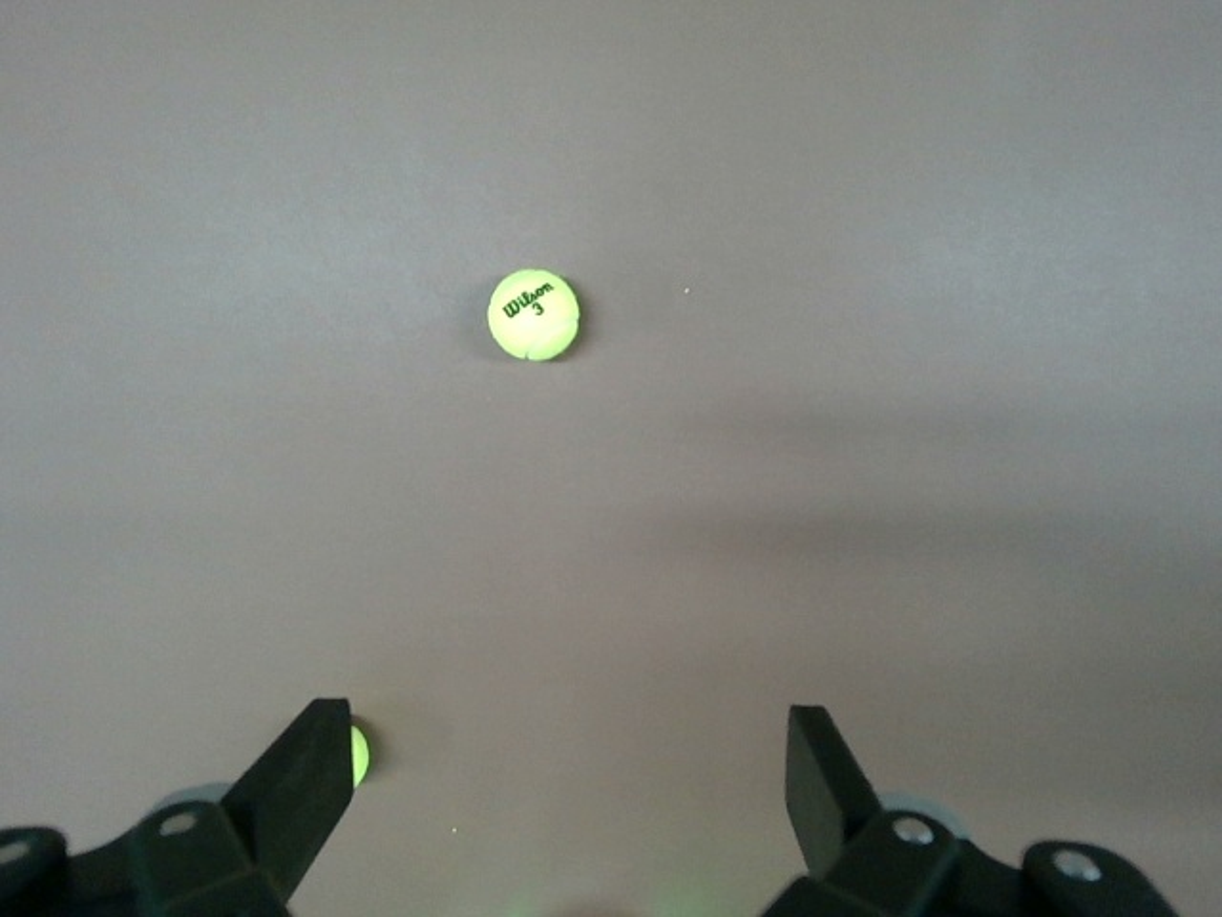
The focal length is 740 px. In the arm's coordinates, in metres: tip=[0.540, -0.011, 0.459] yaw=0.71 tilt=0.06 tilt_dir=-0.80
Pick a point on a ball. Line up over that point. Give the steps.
Ball: at (531, 310)
Where the gripper would land: (603, 461)
Gap right in the image ≈ -0.048 m
Gap up in the image ≈ 0.122 m
Image right, in the arm's axes = (cos(yaw), sin(yaw)) = (cos(0.71), sin(0.71)) = (0.758, 0.652)
Image up, in the arm's axes = (-sin(yaw), cos(yaw)) = (-0.652, 0.758)
Move = gap right × image right + gap up × image up = -0.048 × (0.758, 0.652) + 0.122 × (-0.652, 0.758) = (-0.116, 0.061) m
Target = tip + move = (0.540, -0.011) + (-0.116, 0.061) = (0.424, 0.050) m
Length of the move = √((-0.116)² + 0.061²) = 0.131 m
Lined up to begin with (within 0.02 m)? 0.131 ≥ 0.02, so no
